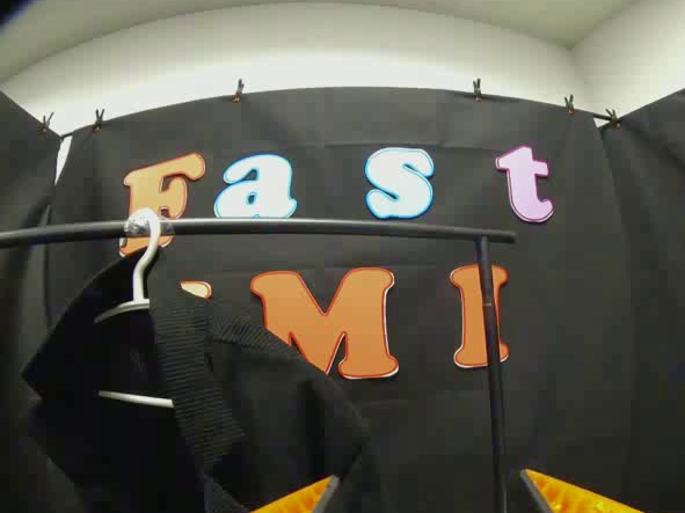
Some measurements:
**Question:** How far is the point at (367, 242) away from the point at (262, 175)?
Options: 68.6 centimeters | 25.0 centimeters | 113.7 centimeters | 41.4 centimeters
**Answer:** 41.4 centimeters

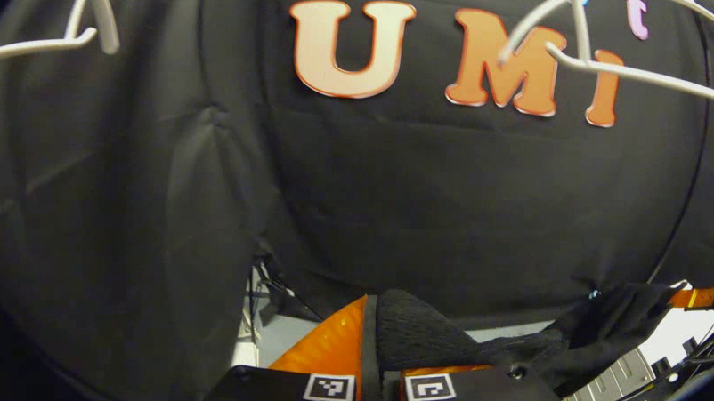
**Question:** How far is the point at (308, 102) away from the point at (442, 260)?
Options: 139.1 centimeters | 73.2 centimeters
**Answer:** 73.2 centimeters

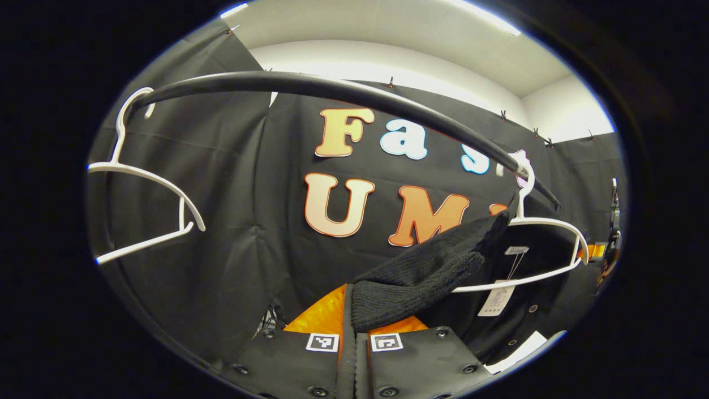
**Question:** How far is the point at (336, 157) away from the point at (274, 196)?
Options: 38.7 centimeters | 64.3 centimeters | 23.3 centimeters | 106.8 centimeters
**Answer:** 38.7 centimeters

